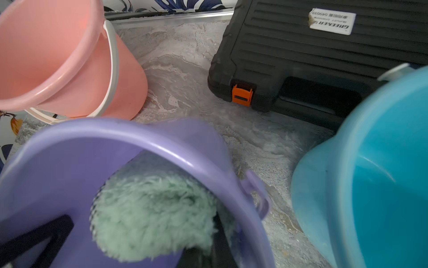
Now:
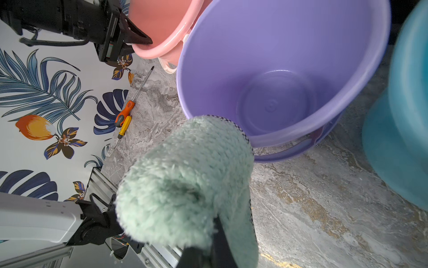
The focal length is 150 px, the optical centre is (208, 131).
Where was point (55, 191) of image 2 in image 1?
out of view
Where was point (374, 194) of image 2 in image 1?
[309, 254]
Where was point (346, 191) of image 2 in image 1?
[290, 256]
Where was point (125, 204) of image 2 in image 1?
moved
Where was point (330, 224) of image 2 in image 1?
out of view
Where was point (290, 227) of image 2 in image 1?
out of view
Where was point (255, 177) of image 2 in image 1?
hidden
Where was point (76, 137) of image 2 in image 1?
out of view
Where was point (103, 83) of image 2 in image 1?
out of view
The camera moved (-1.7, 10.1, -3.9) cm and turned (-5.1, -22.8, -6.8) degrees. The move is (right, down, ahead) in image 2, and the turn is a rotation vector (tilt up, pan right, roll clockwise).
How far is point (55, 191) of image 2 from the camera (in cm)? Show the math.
In image 1: out of view, so can't triangulate
Depth ≈ 55.2 cm
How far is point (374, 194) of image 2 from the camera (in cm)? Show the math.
In image 1: (309, 254)
Lens distortion: small, but non-square pixels can throw off triangulation
Depth ≈ 21.3 cm
